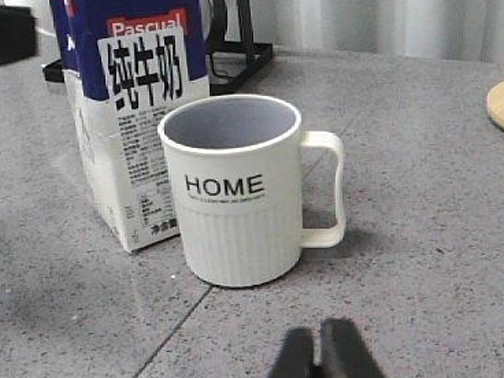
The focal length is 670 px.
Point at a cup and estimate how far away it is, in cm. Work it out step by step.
Pixel: (256, 243)
Edges: (241, 95), (279, 276)
Size in the image = √((279 − 241)² + (276 − 95)²) = 185 px
Physical size ≈ 11.5 cm
Distance = focal length × physical size / size in the image = 670 × 11.5 / 185 = 41.6 cm
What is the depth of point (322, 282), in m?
0.416
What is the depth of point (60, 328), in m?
0.390
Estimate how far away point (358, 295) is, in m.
0.405
